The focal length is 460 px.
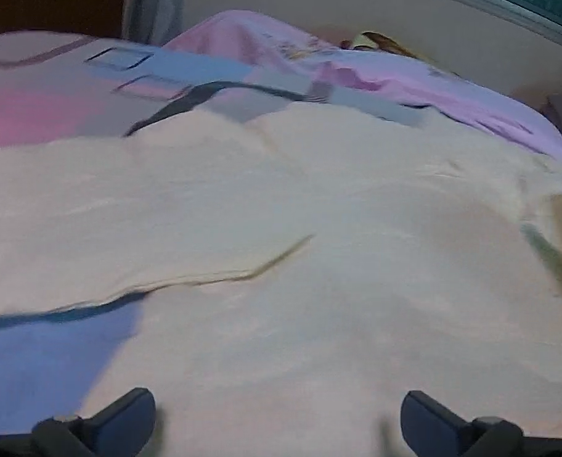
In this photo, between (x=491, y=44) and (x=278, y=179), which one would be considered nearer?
(x=278, y=179)

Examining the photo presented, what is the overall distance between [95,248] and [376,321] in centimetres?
15.2

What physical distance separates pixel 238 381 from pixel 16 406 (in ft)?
0.324

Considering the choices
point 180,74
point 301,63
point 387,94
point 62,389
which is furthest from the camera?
point 301,63

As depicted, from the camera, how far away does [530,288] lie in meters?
0.288

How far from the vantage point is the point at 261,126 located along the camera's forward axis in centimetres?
36.7

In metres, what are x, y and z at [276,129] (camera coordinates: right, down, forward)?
(-0.003, -0.079, 0.363)

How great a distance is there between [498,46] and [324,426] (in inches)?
72.63

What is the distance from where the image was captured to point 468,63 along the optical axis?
5.414 ft

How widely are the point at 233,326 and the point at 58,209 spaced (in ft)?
0.443

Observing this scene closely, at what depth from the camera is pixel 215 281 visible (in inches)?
9.00

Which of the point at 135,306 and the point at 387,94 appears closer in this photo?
the point at 135,306

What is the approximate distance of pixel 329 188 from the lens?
1.055ft

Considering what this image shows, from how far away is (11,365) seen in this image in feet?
0.582

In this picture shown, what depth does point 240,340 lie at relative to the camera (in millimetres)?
199

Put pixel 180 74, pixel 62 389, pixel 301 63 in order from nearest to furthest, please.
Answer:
pixel 62 389
pixel 180 74
pixel 301 63

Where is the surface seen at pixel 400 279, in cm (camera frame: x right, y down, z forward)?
(7.0, 2.9, 26.1)

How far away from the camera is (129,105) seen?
15.82 inches

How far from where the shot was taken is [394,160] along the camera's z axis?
0.364 meters

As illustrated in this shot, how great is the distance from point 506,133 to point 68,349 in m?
0.682

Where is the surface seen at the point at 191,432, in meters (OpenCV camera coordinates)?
(-0.034, 0.075, 0.158)

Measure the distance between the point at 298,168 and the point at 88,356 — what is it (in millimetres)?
202

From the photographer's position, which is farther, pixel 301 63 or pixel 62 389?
pixel 301 63
